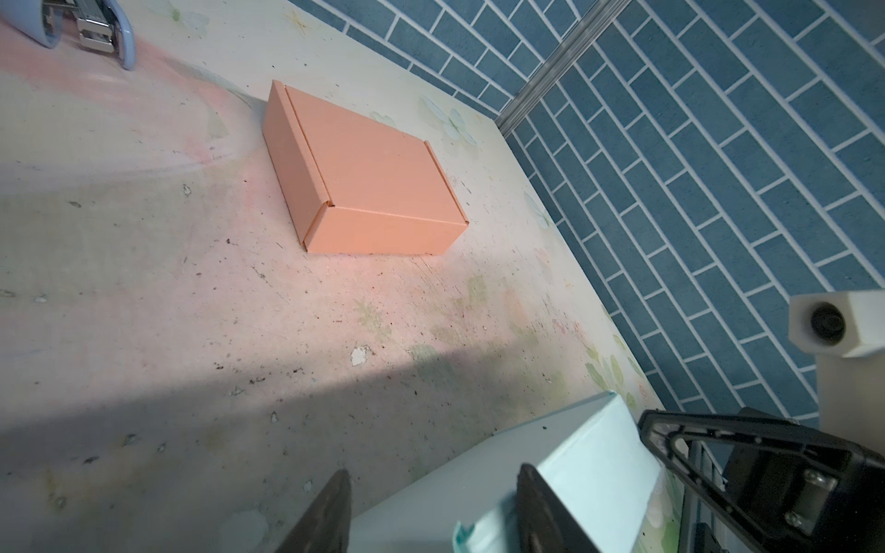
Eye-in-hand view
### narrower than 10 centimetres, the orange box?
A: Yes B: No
B

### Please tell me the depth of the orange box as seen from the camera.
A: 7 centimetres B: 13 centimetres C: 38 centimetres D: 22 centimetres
D

